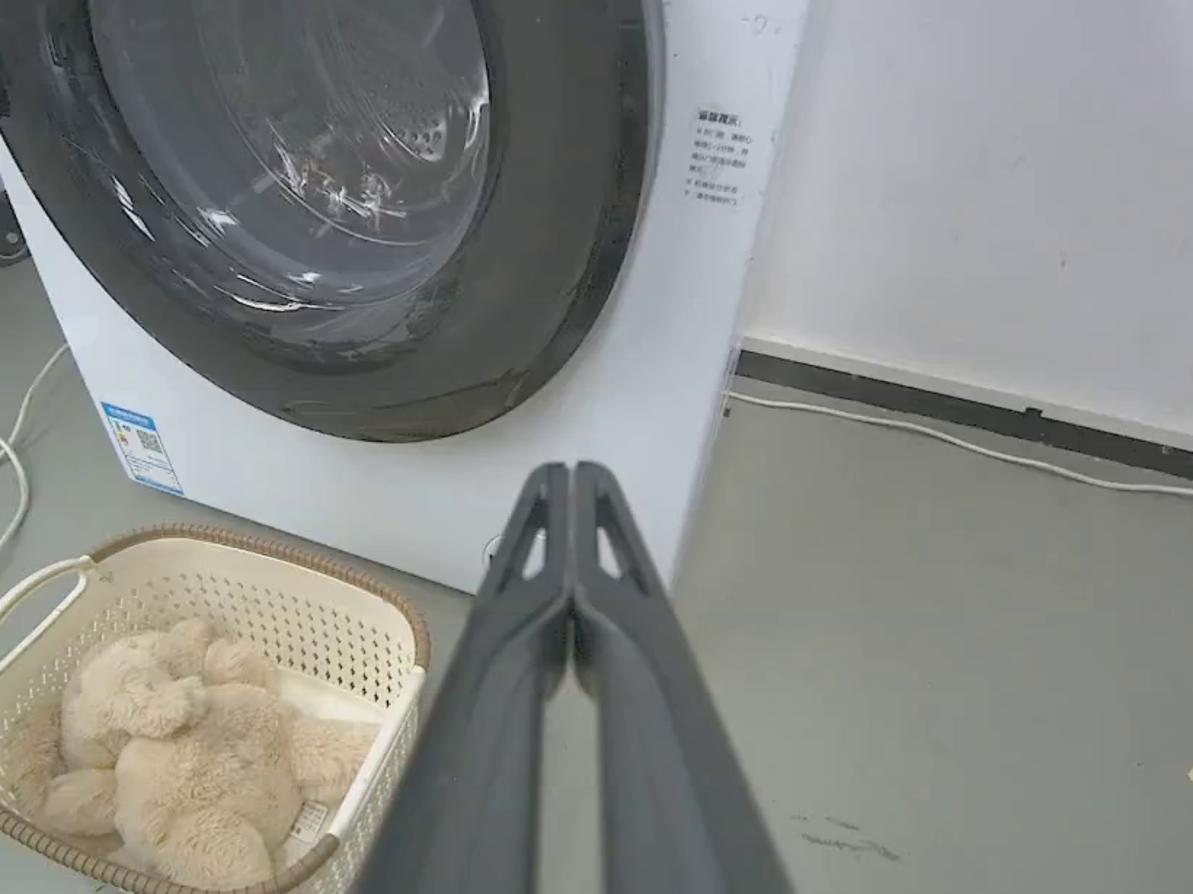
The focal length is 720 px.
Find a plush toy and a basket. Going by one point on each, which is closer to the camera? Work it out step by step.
Plush toy: at (133, 691), depth ≈ 49.5 cm
Basket: at (288, 599), depth ≈ 59.8 cm
Depths: 49.5 < 59.8
Answer: plush toy
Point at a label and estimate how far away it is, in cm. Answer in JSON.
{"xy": [722, 141], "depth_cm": 37.3}
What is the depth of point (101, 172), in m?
0.515
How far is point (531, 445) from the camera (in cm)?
55.0
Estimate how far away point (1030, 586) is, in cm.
78.0
